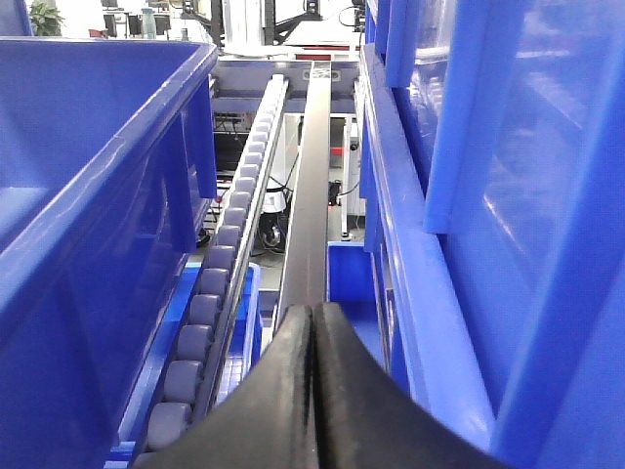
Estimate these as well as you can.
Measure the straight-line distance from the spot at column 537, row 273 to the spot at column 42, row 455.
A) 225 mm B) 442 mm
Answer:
A
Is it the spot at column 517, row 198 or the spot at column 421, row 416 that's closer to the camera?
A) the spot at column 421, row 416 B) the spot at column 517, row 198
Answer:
A
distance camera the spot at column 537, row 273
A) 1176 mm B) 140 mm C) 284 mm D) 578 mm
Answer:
B
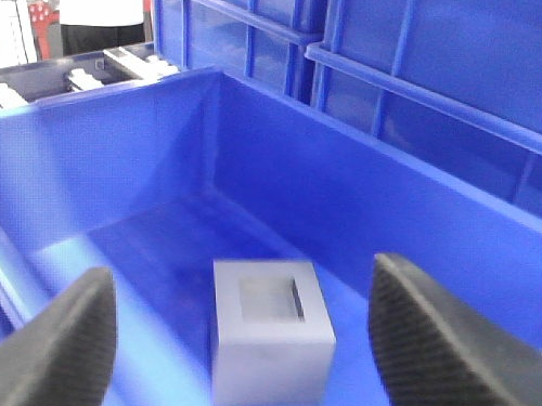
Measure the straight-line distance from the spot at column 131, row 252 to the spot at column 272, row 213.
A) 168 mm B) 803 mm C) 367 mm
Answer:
A
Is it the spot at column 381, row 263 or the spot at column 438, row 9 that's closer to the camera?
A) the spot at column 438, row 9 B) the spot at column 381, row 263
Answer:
B
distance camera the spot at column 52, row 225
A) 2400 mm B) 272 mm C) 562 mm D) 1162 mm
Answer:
C
